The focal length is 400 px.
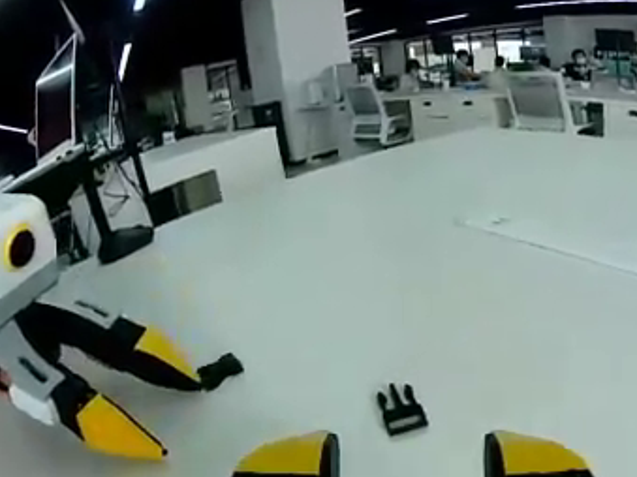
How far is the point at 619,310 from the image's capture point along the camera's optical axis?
0.20 metres

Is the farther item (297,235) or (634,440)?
(297,235)

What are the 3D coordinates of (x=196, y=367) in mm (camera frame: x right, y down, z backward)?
(-90, 87, -262)

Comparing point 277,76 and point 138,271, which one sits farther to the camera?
point 277,76

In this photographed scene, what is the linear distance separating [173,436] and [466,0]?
5.63 m

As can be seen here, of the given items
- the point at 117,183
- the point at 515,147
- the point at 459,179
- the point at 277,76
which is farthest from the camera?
the point at 277,76

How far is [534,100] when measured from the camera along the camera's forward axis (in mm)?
1940

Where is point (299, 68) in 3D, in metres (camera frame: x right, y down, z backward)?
(-0.313, -2.060, -4.560)

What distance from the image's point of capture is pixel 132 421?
183 millimetres

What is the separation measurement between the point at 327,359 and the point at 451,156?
535 millimetres

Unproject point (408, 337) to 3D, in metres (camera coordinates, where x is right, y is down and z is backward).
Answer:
(0.055, 0.062, -0.238)

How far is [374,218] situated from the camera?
0.45m

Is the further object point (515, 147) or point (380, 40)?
point (380, 40)

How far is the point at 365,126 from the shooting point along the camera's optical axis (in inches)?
138.04

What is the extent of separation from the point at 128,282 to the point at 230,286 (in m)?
0.17

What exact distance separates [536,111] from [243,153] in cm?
166.0

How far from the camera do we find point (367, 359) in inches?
8.99

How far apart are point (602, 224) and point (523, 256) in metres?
0.11

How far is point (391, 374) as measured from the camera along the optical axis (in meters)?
0.21

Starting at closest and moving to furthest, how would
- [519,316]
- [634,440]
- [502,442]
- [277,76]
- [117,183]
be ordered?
1. [502,442]
2. [634,440]
3. [519,316]
4. [117,183]
5. [277,76]

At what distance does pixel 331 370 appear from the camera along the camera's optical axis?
227mm

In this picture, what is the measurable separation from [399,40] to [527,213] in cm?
540.1

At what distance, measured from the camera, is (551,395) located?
0.16m
